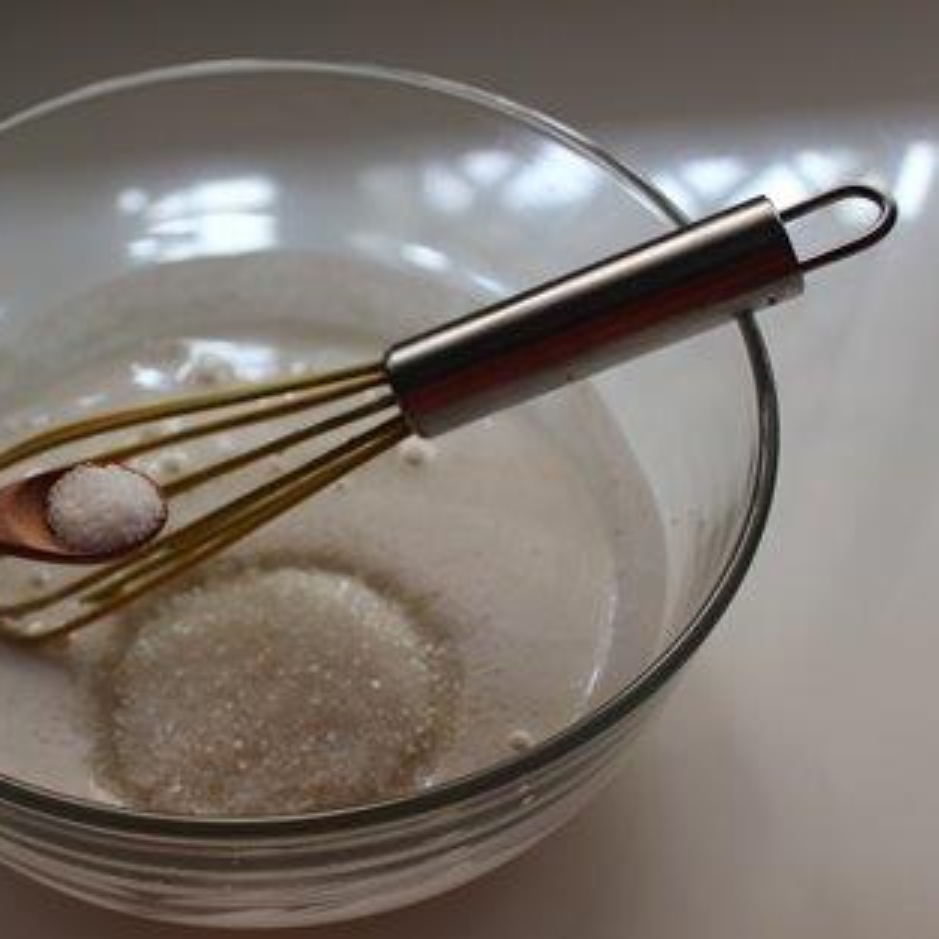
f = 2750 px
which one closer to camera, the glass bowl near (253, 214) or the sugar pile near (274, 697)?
the sugar pile
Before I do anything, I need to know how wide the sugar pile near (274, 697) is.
roughly 7.0 cm
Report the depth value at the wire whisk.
roughly 53.2 cm
